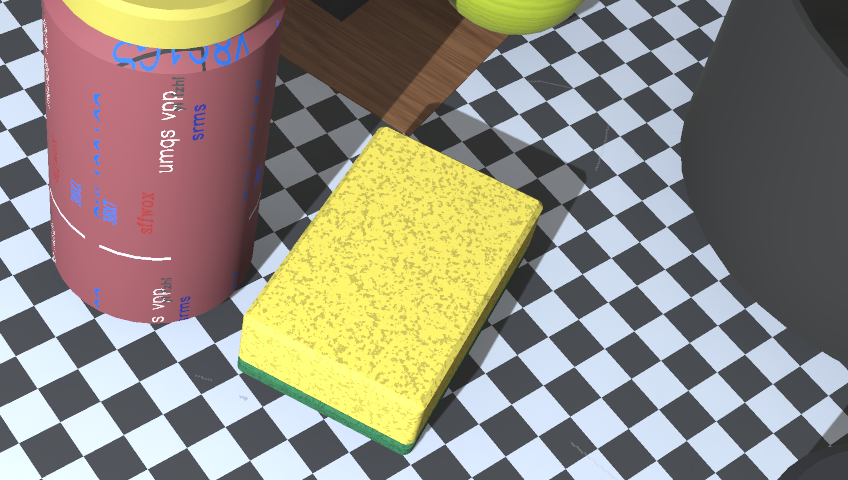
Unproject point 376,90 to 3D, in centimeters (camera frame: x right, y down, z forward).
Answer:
(-1.9, -5.9, 60.8)

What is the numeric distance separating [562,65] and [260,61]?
223 mm

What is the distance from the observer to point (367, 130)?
59.5 centimetres

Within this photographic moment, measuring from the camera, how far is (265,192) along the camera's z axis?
568 millimetres

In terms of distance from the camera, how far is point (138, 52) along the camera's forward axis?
42.0 centimetres

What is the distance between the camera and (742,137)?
1.811 feet

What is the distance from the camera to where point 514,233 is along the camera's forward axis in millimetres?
536

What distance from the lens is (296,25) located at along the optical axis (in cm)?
62.2

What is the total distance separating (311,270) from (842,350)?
0.20m

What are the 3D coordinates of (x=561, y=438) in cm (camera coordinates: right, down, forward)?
(4.7, 6.8, 52.6)

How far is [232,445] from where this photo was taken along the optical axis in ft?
1.65

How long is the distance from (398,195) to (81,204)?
115 mm

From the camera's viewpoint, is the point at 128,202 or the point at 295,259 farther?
the point at 295,259

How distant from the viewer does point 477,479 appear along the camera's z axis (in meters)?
0.51

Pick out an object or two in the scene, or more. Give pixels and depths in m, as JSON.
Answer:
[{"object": "sponge", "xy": [388, 289], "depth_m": 0.512}]

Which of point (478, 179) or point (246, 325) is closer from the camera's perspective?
point (246, 325)

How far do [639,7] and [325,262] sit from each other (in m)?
0.22
